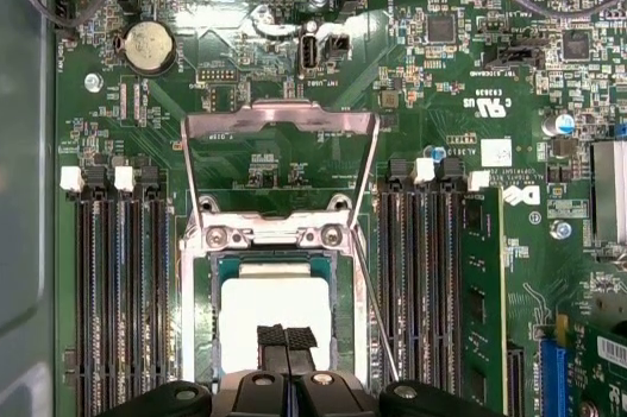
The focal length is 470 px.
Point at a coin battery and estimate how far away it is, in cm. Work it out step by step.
Location: (146, 46)
Edge pixels: (131, 27), (166, 66)
Size in the image = sqrt((166 - 131)^2 + (66 - 27)^2) = 52 px
True size: about 2.2 cm
Distance from the camera = focal length * true size / size in the image = 470 * 2.2 / 52 = 19.9 cm
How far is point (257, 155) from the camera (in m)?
0.20
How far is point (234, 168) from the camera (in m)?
0.20
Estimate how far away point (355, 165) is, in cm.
19.6
